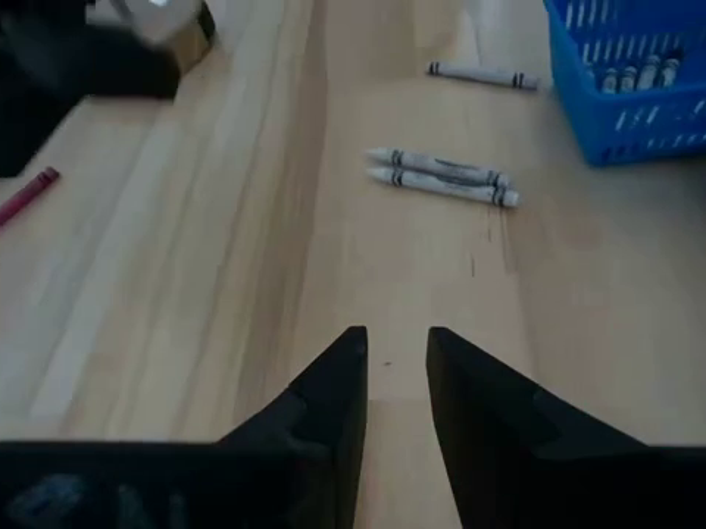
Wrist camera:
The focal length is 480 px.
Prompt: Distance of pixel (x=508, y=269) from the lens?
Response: 0.244 m

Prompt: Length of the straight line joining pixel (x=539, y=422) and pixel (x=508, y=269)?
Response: 0.190 m

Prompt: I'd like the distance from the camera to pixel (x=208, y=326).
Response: 0.256 m

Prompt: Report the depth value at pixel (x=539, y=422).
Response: 0.064 m

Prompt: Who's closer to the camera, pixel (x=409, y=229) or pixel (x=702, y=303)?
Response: pixel (x=702, y=303)

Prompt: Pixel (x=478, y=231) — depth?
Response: 0.261 m

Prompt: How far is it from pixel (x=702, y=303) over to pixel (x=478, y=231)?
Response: 0.109 m

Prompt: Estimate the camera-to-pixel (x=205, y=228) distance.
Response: 0.300 m

